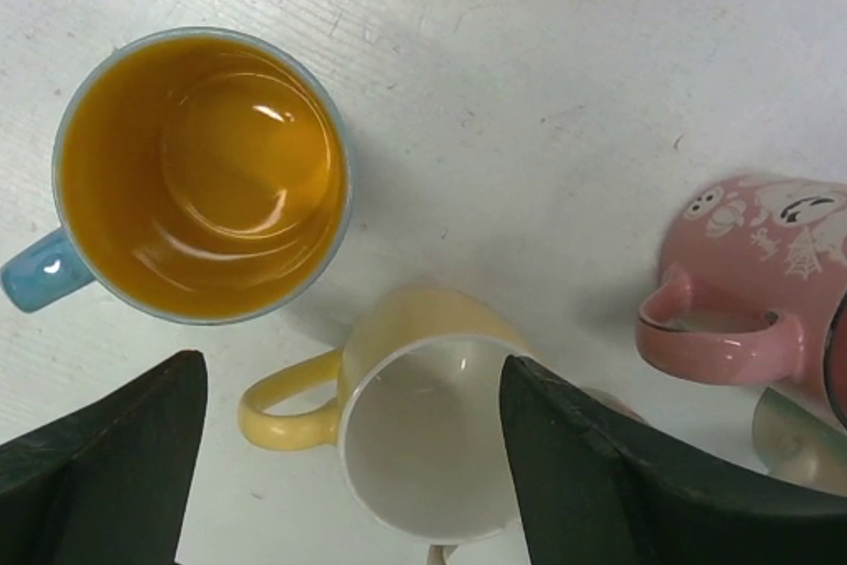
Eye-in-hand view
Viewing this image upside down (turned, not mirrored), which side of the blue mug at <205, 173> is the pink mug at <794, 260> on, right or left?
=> left
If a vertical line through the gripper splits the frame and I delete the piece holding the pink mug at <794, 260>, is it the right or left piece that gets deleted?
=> right
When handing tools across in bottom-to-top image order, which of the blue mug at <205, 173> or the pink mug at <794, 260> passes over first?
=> the pink mug
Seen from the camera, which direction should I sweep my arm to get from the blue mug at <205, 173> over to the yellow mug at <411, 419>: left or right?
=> right
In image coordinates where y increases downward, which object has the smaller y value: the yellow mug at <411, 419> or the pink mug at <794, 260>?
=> the pink mug
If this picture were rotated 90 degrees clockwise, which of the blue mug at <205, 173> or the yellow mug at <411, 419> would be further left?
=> the yellow mug
